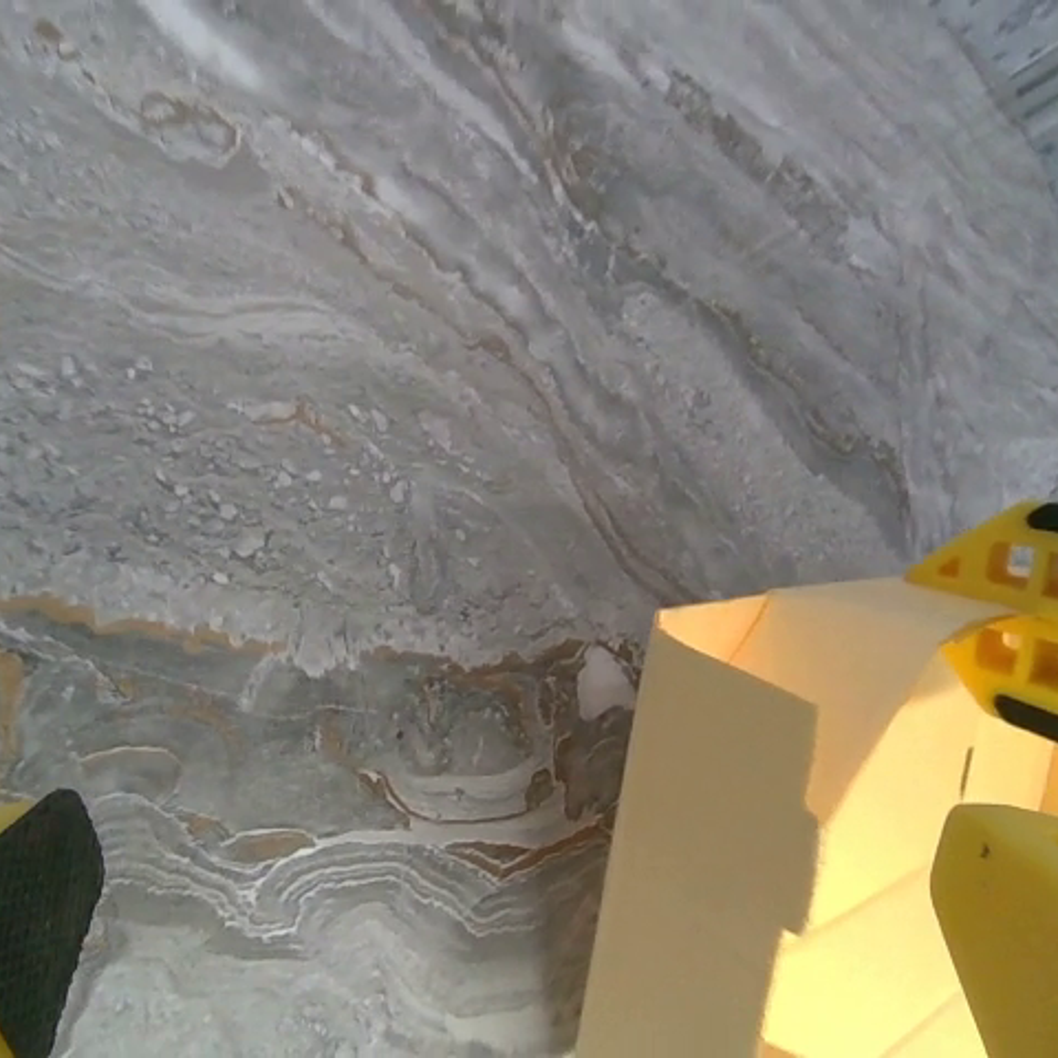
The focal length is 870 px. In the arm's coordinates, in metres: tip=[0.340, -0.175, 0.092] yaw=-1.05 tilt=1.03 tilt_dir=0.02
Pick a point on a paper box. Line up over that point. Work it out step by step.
Paper box: at (807, 739)
Spot straight below the gripper: (229, 872)
Offset right in the image ~ 0.055 m
Offset up in the image ~ 0.018 m
Image right, in the arm's axes = (cos(yaw), sin(yaw)) = (cos(-1.05), sin(-1.05)) = (0.498, -0.867)
Image up, in the arm's axes = (-sin(yaw), cos(yaw)) = (0.867, 0.498)
Move = offset right * image right + offset up * image up = 0.055 * (0.498, -0.867) + 0.018 * (0.867, 0.498) = (0.043, -0.039) m
Goal = tip + move = (0.340, -0.175) + (0.043, -0.039) = (0.383, -0.214) m
Length of the move = sqrt(0.043**2 + (-0.039)**2) = 0.058 m
Lined up before the move (within 0.02 m)? 0.058 >= 0.02, so no
